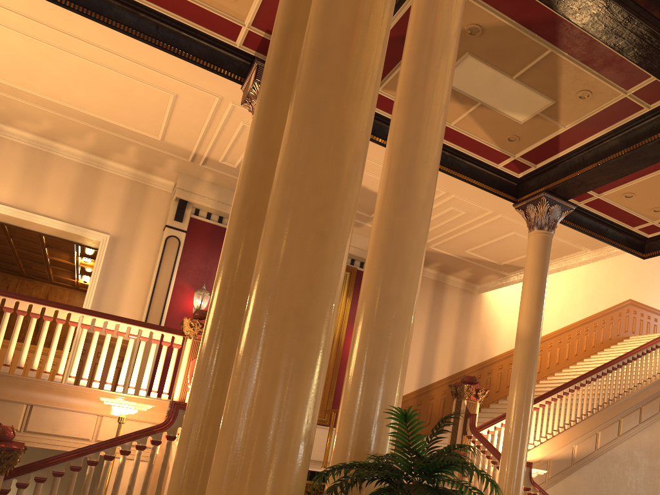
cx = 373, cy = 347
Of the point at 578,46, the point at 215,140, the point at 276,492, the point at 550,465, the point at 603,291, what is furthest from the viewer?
the point at 603,291

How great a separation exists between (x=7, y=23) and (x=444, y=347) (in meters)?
9.90

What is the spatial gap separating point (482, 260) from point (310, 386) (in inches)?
424

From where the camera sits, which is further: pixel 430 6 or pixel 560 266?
pixel 560 266

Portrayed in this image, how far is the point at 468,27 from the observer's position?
566 centimetres

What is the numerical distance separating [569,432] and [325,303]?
8.75 meters

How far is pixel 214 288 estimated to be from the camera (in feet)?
9.38

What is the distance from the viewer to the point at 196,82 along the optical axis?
7.51 meters

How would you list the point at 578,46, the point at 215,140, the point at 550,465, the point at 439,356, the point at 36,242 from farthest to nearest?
the point at 439,356, the point at 36,242, the point at 550,465, the point at 215,140, the point at 578,46

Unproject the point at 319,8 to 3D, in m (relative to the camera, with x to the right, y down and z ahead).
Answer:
(-0.24, -1.38, 2.28)

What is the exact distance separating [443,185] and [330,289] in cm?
767

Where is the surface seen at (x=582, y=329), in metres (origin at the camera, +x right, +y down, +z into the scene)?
(5.80, -0.49, 15.64)

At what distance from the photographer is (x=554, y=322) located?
49.8 ft

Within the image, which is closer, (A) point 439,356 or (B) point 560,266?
(B) point 560,266

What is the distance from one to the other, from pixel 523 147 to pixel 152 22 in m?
4.78

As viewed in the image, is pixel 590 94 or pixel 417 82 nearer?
pixel 417 82

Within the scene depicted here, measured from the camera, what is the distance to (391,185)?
10.9 ft

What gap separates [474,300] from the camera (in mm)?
13990

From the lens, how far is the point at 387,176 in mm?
3371

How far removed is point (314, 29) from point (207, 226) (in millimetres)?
9122

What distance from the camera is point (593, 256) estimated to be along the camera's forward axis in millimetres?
10935

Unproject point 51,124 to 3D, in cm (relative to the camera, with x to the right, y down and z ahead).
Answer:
(-539, -369, 926)

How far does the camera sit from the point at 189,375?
6871 millimetres
